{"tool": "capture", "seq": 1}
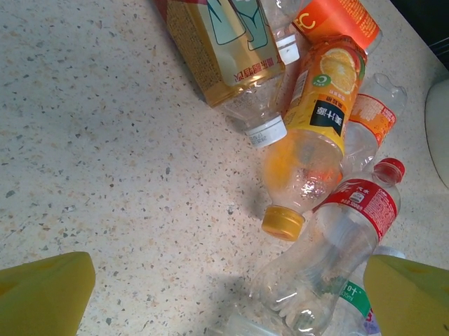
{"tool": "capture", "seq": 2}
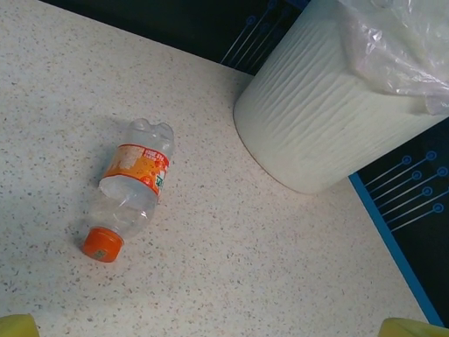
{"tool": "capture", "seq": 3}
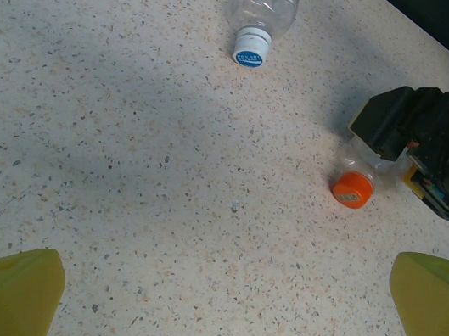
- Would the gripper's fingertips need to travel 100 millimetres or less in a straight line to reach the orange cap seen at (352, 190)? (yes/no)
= no
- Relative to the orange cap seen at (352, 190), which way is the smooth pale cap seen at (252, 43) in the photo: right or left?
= left
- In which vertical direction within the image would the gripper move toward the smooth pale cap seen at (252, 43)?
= up
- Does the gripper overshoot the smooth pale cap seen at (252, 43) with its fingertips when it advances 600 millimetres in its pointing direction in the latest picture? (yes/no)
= yes
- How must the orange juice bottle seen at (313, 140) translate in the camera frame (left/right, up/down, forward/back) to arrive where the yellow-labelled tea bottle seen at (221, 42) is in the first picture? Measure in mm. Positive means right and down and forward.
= (-72, -60, -38)
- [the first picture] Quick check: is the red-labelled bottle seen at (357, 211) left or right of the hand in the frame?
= right
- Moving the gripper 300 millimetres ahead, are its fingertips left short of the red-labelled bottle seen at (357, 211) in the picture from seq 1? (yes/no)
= no
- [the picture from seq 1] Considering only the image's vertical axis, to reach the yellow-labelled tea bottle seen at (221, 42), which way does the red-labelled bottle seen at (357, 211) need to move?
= up
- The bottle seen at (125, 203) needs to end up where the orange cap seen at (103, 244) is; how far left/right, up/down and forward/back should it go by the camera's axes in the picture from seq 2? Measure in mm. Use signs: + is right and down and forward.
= (-15, 35, -16)
